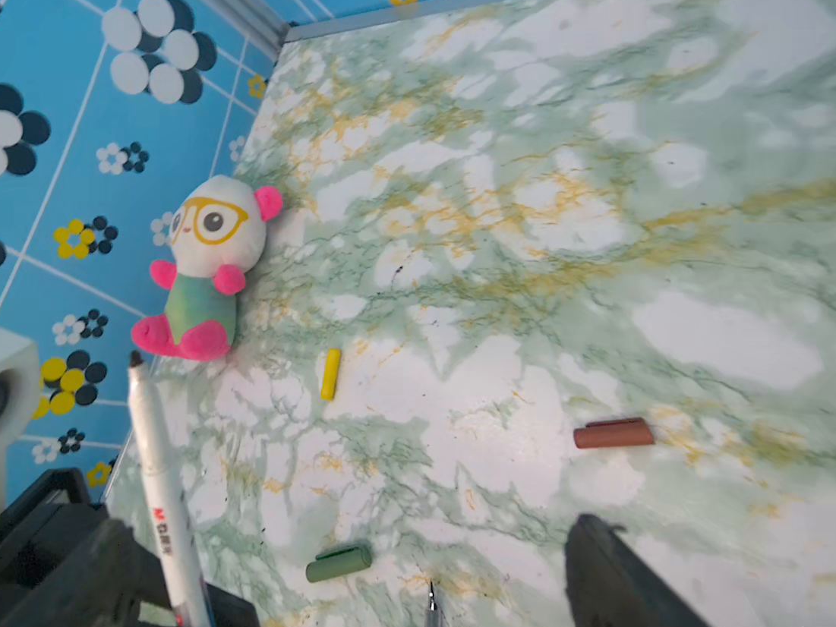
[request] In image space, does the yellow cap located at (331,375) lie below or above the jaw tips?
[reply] above
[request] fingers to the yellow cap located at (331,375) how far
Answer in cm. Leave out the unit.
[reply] 35.3
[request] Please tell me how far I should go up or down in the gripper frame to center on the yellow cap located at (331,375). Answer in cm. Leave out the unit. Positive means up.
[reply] -20.0
